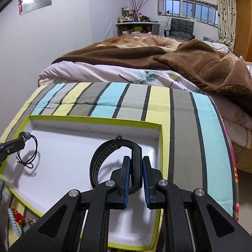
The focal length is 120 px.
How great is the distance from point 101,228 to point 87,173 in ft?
0.395

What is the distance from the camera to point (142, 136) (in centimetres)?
17.4

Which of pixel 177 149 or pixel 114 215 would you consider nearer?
pixel 114 215

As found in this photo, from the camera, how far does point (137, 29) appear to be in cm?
178.3

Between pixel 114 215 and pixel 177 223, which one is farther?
pixel 114 215

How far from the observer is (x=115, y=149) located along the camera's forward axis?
0.135 metres

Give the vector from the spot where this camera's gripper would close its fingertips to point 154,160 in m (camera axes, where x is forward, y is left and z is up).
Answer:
(0.029, -0.028, -0.006)

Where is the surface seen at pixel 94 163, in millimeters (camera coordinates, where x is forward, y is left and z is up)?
(121, 34, -40)

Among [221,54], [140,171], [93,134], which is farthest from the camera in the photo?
[221,54]

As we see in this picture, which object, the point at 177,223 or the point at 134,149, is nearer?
the point at 177,223

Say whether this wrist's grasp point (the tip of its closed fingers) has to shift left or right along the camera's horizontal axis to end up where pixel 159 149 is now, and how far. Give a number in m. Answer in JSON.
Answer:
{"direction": "right", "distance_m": 0.033}

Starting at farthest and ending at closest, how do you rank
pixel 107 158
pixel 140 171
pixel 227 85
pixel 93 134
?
pixel 227 85 → pixel 93 134 → pixel 107 158 → pixel 140 171

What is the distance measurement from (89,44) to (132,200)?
1954 millimetres

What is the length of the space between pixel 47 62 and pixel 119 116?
1375mm

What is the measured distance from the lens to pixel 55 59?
1.884 ft

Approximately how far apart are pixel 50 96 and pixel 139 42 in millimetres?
769

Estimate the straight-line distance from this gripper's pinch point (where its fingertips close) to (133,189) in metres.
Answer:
0.033

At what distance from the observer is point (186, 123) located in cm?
19.4

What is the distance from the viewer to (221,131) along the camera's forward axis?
164 millimetres

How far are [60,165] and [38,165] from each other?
5.1 cm

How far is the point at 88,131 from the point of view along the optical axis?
0.194m

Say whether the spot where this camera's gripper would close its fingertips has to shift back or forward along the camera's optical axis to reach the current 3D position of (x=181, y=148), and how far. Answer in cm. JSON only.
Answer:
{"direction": "forward", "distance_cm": 3.6}

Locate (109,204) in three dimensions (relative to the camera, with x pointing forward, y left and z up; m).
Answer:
(0.060, 0.011, -0.047)

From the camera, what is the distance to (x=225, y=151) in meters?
0.140

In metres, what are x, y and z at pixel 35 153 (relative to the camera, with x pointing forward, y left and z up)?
(0.169, 0.168, -0.049)

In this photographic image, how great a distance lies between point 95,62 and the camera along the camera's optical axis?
0.528 meters

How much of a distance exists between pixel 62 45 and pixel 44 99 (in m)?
1.296
